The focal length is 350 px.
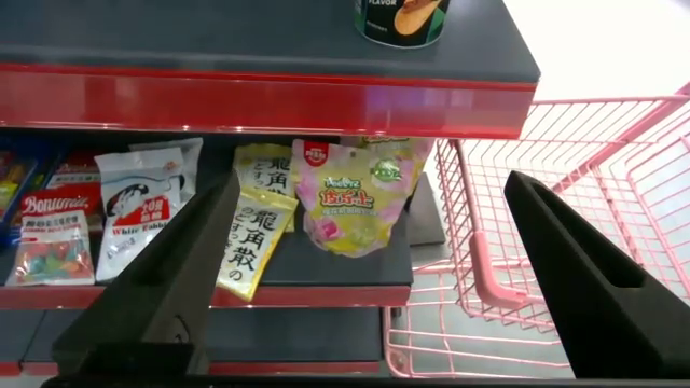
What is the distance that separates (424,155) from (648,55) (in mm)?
1892

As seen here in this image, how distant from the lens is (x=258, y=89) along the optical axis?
0.759 feet

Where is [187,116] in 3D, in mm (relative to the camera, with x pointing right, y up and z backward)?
(-105, 52, -238)

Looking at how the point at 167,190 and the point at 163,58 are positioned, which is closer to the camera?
the point at 163,58

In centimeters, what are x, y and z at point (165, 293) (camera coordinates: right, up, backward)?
(-3.6, -2.0, -7.2)

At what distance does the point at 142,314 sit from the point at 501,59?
0.253m

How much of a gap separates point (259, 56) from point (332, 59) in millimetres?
48

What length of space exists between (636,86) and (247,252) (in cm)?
188.3

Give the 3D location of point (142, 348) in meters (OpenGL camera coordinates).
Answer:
(-0.034, -0.027, -0.060)

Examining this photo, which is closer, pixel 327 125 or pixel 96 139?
pixel 327 125

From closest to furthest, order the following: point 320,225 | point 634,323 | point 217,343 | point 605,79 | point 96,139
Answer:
1. point 634,323
2. point 320,225
3. point 96,139
4. point 217,343
5. point 605,79

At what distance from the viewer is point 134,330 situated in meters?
0.064

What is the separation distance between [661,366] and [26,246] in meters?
0.715

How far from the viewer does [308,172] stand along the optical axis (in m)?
0.494

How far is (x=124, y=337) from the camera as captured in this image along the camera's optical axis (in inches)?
2.45

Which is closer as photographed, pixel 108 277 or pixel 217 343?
pixel 108 277

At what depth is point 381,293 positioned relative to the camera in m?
0.576

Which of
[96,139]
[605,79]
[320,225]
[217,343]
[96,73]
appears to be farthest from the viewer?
[605,79]

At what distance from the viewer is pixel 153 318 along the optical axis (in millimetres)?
66

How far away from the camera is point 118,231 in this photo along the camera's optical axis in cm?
55.1

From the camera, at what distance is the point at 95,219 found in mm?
559

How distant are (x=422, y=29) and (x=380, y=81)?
0.043 m

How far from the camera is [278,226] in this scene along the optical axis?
58.7 cm
